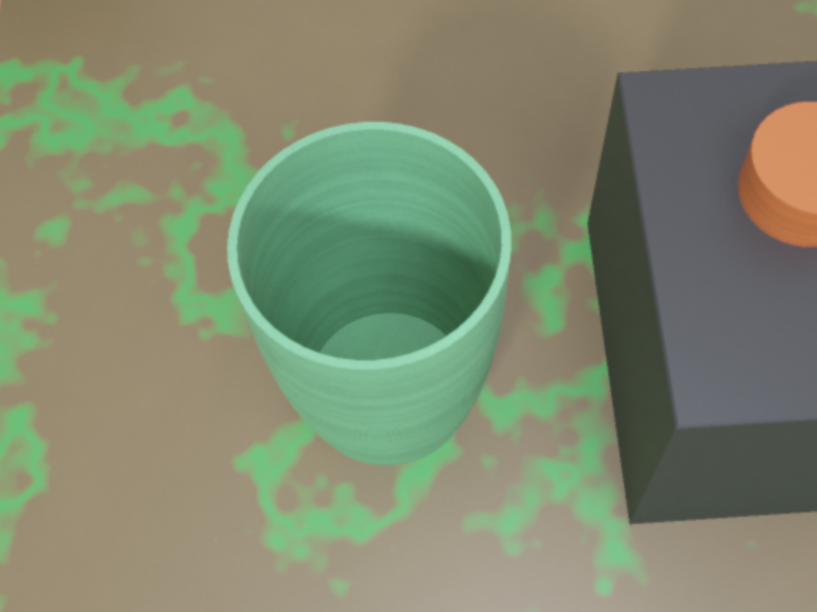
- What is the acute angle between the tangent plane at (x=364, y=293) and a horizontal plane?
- 79°
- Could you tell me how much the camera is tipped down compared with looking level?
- 64°
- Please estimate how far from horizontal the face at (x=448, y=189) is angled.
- 89°
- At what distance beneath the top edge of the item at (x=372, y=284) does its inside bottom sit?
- 7.6 centimetres
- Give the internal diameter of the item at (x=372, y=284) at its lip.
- 5.3 centimetres
